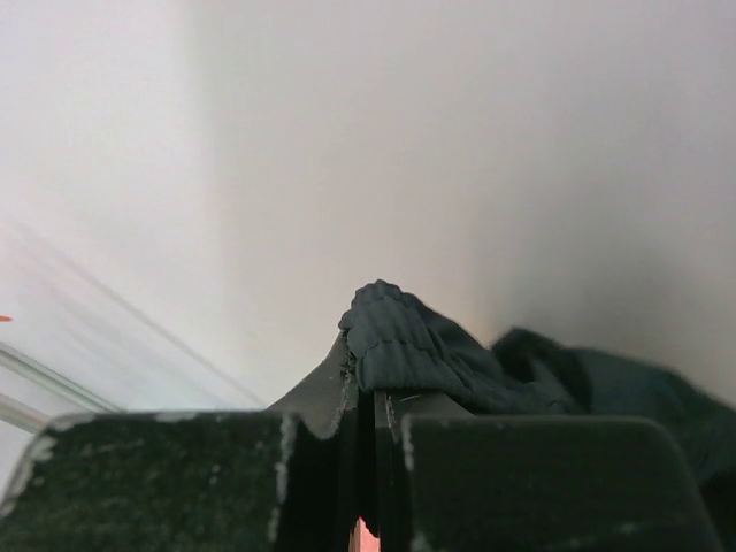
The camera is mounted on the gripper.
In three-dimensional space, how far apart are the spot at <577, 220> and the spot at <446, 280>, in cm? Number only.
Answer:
12.0
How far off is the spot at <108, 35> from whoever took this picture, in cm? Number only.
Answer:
29.2
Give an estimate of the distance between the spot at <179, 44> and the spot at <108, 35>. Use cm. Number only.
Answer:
5.2
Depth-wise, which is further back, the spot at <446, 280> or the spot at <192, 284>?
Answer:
spot at <192, 284>
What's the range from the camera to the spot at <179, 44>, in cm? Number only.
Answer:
28.5
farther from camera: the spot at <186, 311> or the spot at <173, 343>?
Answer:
spot at <173, 343>
